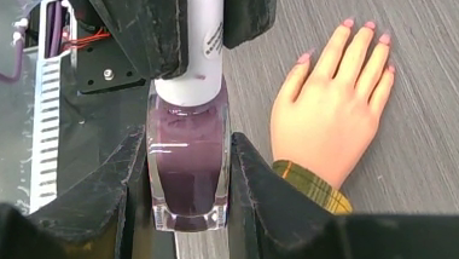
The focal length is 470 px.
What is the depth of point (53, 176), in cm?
43.6
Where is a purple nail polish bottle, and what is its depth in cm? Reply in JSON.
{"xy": [189, 118], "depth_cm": 11.1}
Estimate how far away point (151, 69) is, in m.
0.092
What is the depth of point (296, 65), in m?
0.429
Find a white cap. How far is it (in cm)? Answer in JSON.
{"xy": [198, 85], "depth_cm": 10.7}
